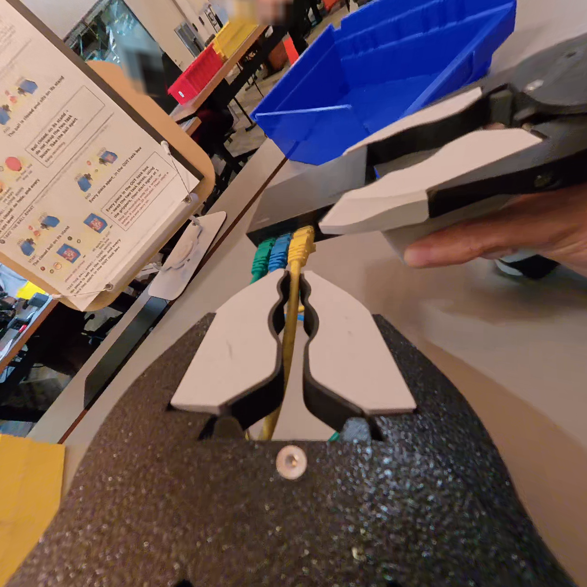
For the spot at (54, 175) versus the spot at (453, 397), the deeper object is the spot at (54, 175).
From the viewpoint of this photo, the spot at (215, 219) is 22 inches away.
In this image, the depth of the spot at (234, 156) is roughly 121 inches.
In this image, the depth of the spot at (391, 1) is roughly 13 inches.
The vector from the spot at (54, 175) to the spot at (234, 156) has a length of 123 inches.
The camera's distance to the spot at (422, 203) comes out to 4 inches.
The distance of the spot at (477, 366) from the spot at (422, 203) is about 5 inches.
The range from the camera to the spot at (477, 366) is 7 inches.
